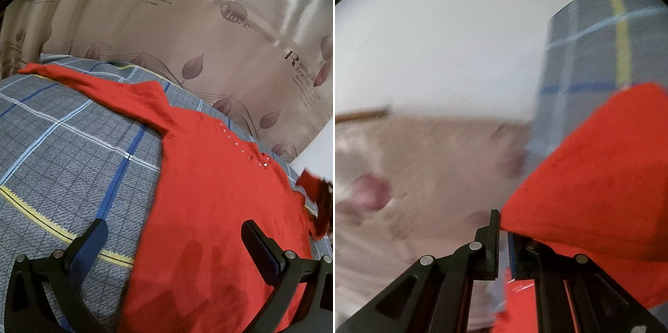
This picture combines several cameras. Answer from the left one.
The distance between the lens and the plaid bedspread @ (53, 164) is 0.128 m.
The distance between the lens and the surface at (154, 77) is 0.388 m.
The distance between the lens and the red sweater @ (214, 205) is 0.178 m.
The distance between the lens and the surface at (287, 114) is 0.384 m.
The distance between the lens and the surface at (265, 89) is 0.359 m.
